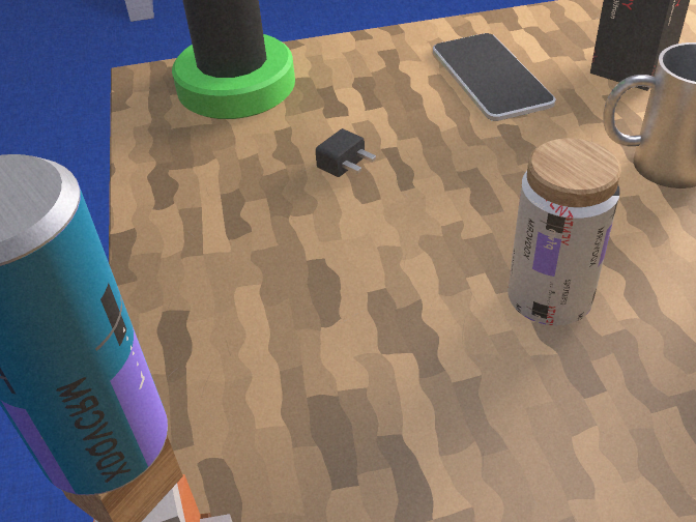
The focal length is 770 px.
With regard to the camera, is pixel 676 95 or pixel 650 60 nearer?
pixel 676 95

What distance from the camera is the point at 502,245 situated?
650 millimetres

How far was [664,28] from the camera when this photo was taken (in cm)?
75.8

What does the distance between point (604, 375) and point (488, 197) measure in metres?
0.210

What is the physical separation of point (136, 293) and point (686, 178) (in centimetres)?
48.7

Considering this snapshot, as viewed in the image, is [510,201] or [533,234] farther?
[510,201]

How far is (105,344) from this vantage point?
10.41 inches

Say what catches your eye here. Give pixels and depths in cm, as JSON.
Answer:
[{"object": "mug", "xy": [682, 113], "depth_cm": 64.1}, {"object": "charger", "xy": [342, 153], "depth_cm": 71.4}, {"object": "phone", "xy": [493, 77], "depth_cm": 82.5}, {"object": "jar", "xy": [562, 230], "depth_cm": 51.2}]

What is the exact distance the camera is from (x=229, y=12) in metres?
0.753

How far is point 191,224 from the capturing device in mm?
692

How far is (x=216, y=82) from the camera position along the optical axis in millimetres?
796

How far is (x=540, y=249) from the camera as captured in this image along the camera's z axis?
53.2cm

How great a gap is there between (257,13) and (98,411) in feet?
1.930

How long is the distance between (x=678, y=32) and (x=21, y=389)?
770mm

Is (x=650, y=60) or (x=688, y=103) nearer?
(x=688, y=103)

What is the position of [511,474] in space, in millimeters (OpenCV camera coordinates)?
(105, 138, 498)

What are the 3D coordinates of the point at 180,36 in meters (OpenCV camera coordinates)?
(-0.575, -0.771, 2.664)

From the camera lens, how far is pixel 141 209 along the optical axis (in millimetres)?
711
